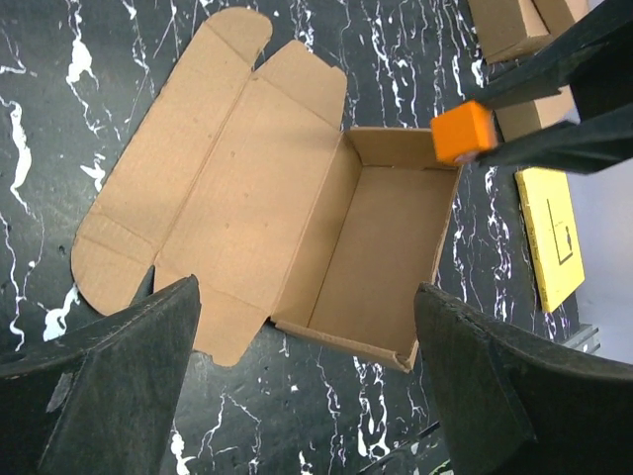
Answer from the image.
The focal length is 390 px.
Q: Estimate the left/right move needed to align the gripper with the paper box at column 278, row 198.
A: Left by 2.5 centimetres
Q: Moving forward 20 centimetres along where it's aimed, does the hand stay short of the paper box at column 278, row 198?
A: No
